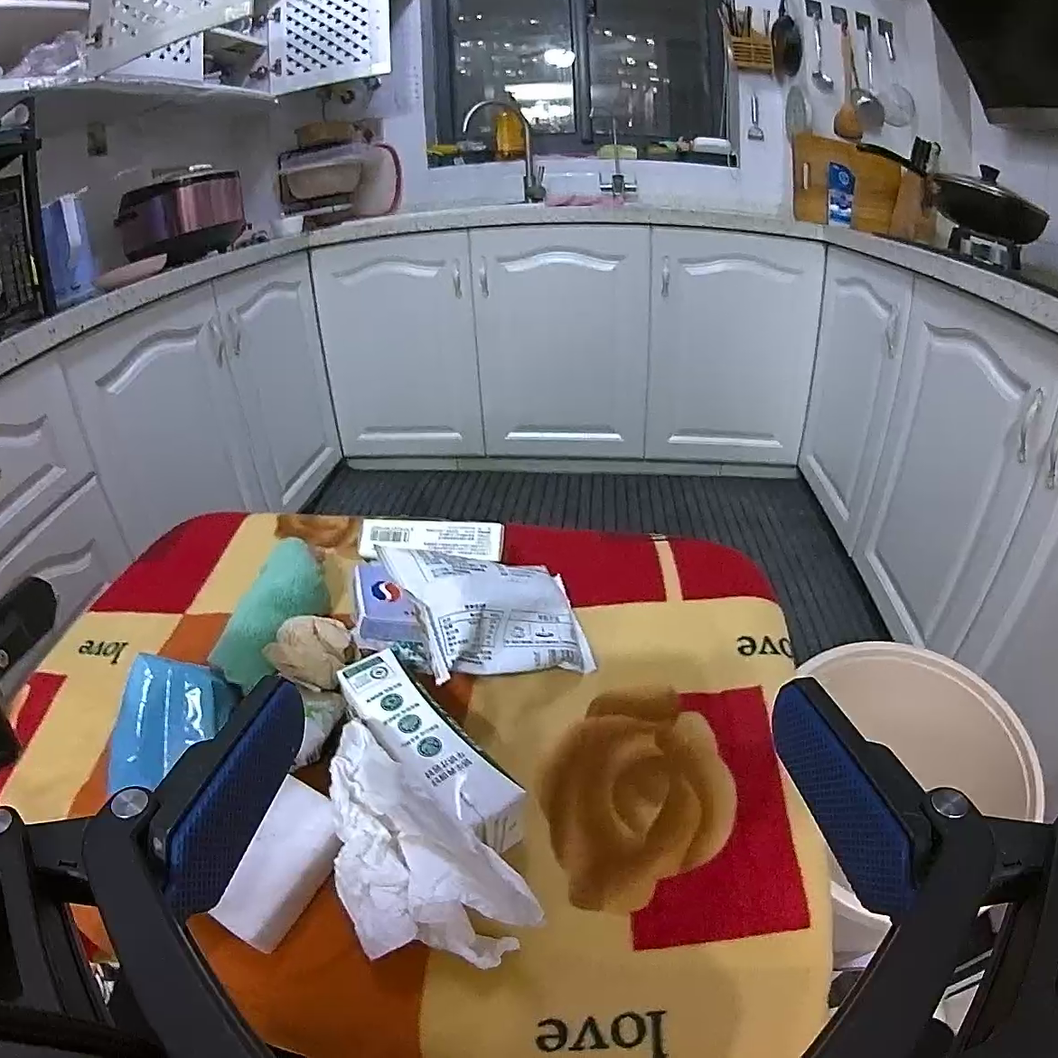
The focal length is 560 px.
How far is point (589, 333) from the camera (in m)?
1.38
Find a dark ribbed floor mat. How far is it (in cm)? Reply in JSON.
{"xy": [571, 499], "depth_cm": 150.4}
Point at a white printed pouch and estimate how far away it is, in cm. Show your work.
Position in the image: (499, 616)
Edge pixels: (483, 561), (490, 676)
Apparent span = √((490 − 483)² + (676 − 561)²) = 115 px
Real span ≈ 6.7 cm
Distance = focal length × real span ÷ apparent span = 560 × 6.7 ÷ 115 = 32.6 cm
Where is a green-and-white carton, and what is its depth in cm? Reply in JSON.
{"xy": [426, 743], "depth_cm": 24.5}
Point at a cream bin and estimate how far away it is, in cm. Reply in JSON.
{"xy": [950, 697], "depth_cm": 38.4}
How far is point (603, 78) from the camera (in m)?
1.49
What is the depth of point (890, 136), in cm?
111.4
